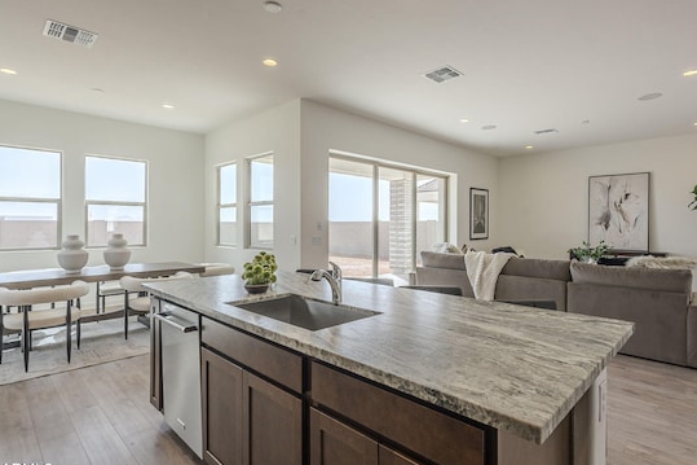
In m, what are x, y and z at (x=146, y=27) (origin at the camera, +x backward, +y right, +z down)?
(-3.09, -1.62, -1.66)

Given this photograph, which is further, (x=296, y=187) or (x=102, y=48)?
(x=296, y=187)

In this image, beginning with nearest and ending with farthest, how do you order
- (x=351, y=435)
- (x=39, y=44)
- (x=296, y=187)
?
(x=351, y=435) → (x=39, y=44) → (x=296, y=187)

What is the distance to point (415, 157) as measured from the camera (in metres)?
6.40

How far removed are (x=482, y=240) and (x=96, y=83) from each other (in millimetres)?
7186

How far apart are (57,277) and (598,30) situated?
552 centimetres

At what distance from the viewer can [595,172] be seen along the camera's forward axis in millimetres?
7130

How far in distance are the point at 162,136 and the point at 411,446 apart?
22.3 ft

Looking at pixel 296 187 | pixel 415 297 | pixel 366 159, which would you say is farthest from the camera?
pixel 366 159

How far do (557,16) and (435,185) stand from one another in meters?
4.68

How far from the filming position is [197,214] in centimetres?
693

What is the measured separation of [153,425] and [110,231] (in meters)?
4.56

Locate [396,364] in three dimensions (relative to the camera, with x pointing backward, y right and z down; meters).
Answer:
(-1.06, 0.14, 0.37)

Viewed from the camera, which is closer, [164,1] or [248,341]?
[248,341]

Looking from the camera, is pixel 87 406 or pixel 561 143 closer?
pixel 87 406

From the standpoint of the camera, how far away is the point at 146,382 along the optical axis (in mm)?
3219

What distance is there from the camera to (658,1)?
2.45 m

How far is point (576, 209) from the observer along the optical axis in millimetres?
7417

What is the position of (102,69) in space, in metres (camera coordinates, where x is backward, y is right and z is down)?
(-3.98, -2.51, -1.68)

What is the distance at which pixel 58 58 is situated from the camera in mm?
3768

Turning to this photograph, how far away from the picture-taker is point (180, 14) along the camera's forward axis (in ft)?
9.44

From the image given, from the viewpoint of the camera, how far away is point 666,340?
3181 millimetres

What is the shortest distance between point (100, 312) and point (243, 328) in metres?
4.34
